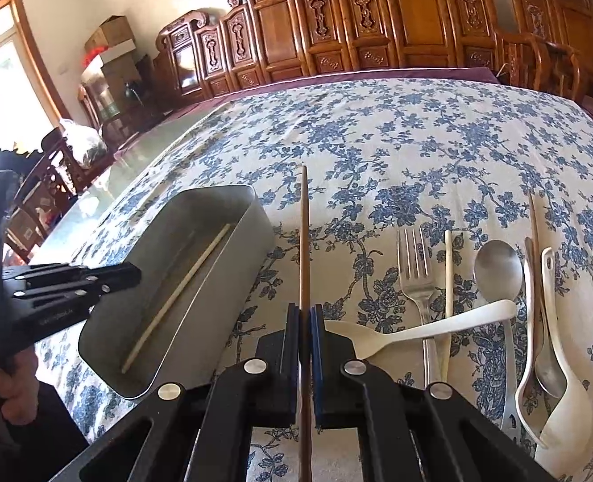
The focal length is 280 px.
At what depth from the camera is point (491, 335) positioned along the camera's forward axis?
5.69 inches

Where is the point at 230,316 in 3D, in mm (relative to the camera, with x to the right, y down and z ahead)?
(-53, 60, 208)

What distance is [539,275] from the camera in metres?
0.153

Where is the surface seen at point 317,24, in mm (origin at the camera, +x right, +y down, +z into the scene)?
(94, -1039, 1013)

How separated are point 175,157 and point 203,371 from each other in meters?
0.516

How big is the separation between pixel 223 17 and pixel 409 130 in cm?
150.8

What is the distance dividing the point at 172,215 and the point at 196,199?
3.3 cm

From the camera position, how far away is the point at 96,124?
146.8 cm

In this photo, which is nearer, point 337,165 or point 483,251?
point 483,251

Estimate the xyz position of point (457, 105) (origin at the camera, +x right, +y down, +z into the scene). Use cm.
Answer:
(27.9, -24.0, 37.8)

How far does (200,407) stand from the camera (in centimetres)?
6.6

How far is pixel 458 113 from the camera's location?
14.12 inches

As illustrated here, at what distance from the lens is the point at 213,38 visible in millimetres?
1264

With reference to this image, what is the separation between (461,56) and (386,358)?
126.1 centimetres

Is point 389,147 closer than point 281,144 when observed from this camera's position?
Yes

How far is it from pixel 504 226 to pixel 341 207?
16.4 cm

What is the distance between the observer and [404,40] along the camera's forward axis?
898mm

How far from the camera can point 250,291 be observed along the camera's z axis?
0.236 metres

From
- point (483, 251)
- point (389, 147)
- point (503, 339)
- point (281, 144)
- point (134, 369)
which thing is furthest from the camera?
point (281, 144)

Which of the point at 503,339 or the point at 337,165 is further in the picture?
the point at 337,165

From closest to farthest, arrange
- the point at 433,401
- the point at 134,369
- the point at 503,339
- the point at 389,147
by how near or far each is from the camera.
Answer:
the point at 433,401 < the point at 503,339 < the point at 134,369 < the point at 389,147

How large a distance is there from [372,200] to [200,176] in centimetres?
29.4

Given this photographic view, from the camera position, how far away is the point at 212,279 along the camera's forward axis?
0.188 meters
